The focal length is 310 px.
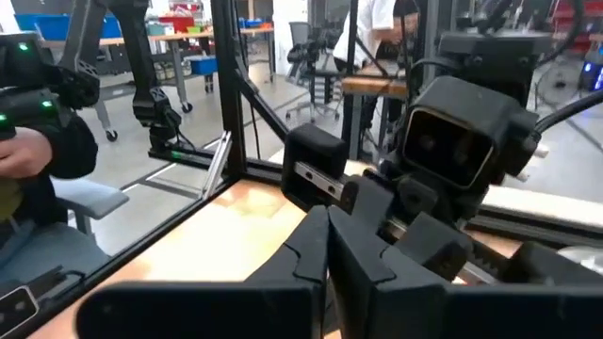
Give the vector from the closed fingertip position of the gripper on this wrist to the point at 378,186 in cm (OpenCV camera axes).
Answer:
(3.6, -0.8, 7.4)

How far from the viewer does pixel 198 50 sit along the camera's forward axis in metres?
4.973

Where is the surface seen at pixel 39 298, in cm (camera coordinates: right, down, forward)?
(-31.2, 15.4, 36.5)

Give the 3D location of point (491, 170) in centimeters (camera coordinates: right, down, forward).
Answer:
(10.4, 0.1, 16.5)

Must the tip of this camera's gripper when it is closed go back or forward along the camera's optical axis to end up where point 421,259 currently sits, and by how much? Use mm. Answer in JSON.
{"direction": "forward", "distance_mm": 36}

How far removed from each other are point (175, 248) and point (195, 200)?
13.9cm

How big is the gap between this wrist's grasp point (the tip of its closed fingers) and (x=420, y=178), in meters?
0.092

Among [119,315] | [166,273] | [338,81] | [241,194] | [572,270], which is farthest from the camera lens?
[338,81]

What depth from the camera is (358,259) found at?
0.068 meters

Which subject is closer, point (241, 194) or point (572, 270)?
point (572, 270)

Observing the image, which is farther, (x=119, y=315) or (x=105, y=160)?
(x=105, y=160)

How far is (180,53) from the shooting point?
14.735 feet

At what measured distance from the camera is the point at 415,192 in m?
0.172

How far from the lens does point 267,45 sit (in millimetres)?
5388

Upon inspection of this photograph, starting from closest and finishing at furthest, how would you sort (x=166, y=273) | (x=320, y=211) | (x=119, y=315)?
(x=119, y=315) < (x=320, y=211) < (x=166, y=273)

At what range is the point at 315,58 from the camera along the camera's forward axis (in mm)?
2015

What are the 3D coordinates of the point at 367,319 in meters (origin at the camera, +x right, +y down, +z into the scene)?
(0.014, 0.031, 0.063)

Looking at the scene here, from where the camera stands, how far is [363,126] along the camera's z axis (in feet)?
6.579

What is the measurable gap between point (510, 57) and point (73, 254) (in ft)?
1.981

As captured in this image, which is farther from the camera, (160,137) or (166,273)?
(160,137)

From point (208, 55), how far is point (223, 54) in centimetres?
489.0

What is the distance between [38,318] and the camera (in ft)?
1.172

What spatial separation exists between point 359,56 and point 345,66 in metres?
0.129

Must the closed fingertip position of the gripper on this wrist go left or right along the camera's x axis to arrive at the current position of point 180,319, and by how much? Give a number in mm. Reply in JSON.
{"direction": "left", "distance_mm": 24}

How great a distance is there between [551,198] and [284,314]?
73.0cm

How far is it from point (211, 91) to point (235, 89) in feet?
15.920

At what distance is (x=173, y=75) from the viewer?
4410mm
